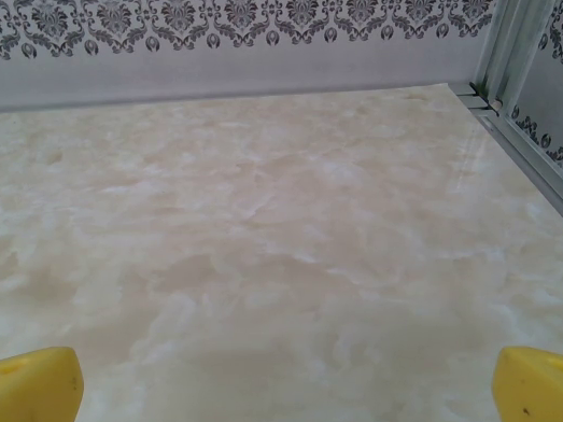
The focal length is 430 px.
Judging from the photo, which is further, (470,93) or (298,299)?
(470,93)

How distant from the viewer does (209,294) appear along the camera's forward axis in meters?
0.237

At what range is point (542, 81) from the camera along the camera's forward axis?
406 millimetres

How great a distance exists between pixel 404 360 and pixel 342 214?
0.105 meters

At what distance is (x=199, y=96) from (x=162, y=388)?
0.296 metres

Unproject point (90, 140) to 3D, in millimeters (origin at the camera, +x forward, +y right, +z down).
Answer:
(342, -154, -57)

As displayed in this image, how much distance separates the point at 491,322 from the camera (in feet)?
0.742

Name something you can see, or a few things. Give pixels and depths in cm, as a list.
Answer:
- patterned wall (223,10): 38.8 cm

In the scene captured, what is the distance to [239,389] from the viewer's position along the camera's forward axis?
0.650ft

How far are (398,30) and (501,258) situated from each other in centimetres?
25.3

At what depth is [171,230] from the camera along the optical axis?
0.271m

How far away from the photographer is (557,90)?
1.273 ft

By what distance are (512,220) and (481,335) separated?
0.102m

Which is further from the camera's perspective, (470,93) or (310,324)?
(470,93)

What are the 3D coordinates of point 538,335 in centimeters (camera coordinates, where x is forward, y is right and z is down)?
(22.1, 13.6, 6.6)

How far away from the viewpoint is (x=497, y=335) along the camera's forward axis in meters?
0.220

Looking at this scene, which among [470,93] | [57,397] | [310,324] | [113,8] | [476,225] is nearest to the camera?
[57,397]

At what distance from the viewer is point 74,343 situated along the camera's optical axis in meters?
0.213
